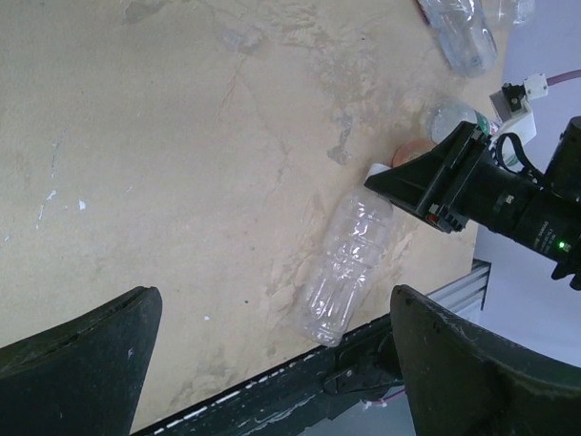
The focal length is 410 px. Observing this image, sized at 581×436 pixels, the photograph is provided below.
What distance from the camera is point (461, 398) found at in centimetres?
8.6

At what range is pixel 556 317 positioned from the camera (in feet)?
2.269

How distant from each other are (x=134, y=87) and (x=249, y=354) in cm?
30.1

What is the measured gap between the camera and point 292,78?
404 millimetres

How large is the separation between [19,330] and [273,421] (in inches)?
12.35

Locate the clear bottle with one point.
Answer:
(353,270)

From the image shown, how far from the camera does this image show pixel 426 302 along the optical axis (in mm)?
117

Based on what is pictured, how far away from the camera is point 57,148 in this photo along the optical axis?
11.64 inches

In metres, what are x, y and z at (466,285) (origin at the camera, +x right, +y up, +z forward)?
(0.319, -0.123, 0.739)

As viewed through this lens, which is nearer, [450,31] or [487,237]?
[450,31]

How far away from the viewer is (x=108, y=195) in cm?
32.5

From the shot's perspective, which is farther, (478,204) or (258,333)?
(258,333)

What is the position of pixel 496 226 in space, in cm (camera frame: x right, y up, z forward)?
(19.1, -0.8, 37.6)

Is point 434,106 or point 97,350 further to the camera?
point 434,106

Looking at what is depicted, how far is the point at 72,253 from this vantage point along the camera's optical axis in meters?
0.319

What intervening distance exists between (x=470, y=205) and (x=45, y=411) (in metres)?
0.384

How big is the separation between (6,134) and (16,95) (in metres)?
0.026

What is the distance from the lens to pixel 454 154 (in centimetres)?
38.7
